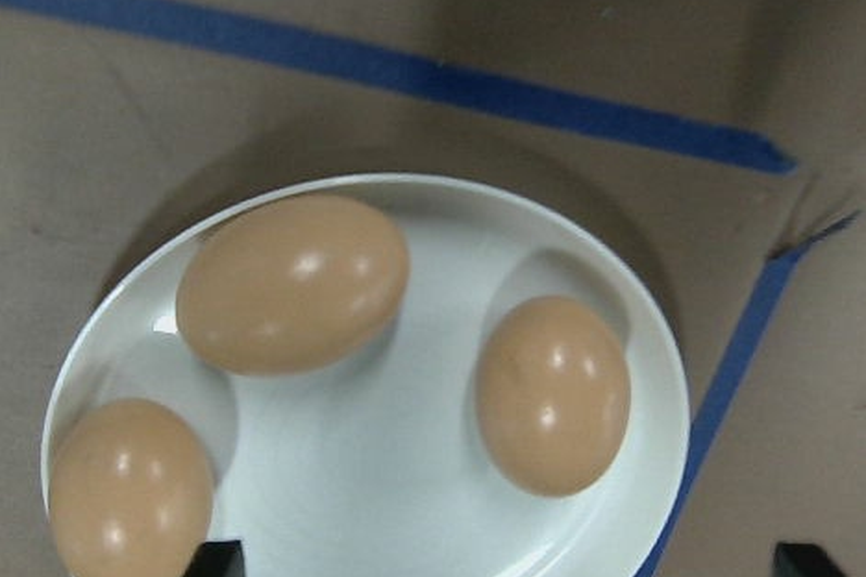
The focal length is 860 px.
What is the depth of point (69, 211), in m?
0.218
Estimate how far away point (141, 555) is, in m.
0.221
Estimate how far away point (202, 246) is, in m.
0.204
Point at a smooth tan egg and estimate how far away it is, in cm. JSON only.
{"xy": [304, 276], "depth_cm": 19.8}
